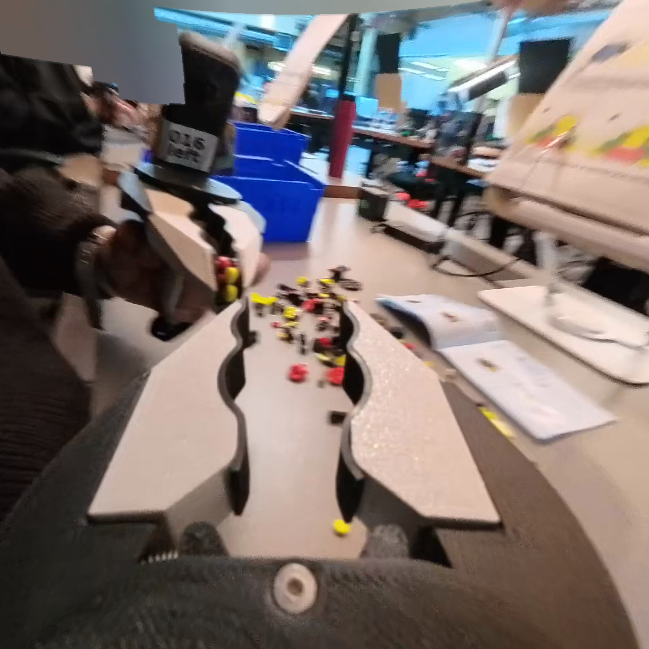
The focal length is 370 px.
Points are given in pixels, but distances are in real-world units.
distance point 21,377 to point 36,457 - 5.6 cm.
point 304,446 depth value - 27.1 cm.
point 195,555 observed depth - 5.4 cm.
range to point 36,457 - 17.4 cm.
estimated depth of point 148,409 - 8.0 cm.
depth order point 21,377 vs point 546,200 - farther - Point 546,200.
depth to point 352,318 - 12.1 cm.
